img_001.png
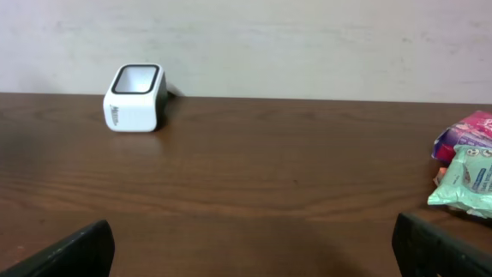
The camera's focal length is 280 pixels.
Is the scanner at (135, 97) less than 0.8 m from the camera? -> yes
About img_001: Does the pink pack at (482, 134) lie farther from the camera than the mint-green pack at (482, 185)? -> yes
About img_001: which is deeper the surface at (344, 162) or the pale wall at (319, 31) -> pale wall at (319, 31)
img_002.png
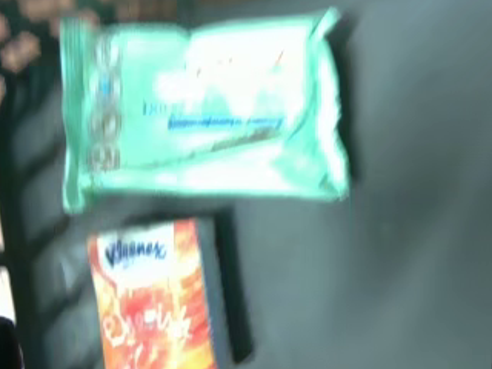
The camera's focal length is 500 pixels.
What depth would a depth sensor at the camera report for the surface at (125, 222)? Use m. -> 0.250
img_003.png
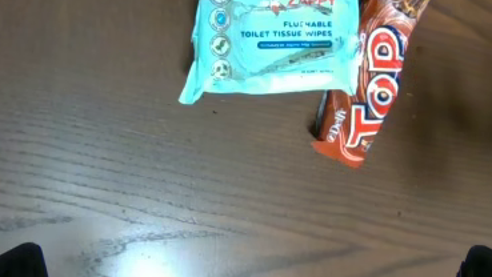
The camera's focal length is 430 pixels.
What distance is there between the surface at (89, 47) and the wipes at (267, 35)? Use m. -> 0.115
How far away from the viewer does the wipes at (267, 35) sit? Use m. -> 0.271
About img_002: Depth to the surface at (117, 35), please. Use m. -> 0.219
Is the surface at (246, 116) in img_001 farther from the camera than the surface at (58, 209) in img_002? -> yes
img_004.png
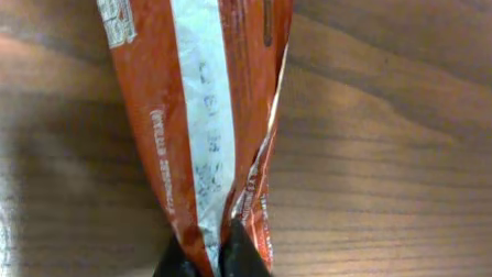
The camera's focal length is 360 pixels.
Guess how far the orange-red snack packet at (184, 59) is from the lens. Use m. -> 0.072
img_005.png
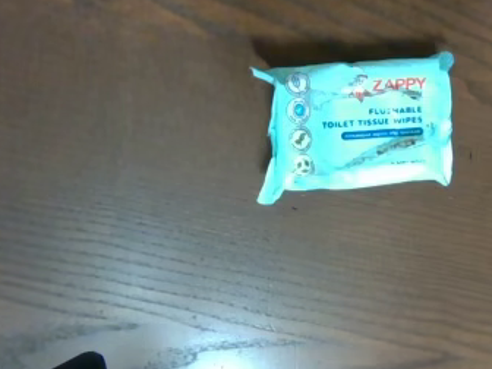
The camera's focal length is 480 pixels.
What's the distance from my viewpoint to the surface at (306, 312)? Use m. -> 0.314
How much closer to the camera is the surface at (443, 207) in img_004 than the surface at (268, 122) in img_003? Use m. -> 0.173
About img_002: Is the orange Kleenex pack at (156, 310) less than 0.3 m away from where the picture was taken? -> yes
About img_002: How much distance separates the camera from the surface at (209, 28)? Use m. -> 0.237
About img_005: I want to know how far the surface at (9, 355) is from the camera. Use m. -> 0.310
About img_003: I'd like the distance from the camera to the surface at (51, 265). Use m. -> 0.307
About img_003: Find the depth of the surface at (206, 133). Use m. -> 0.308
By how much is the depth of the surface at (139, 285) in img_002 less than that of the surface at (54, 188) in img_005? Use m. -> 0.084
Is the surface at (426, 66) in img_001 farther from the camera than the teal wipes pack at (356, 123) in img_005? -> yes
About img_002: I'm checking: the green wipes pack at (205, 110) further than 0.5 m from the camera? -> no
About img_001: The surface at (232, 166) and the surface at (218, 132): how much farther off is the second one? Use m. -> 0.085
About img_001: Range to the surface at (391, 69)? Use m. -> 0.566
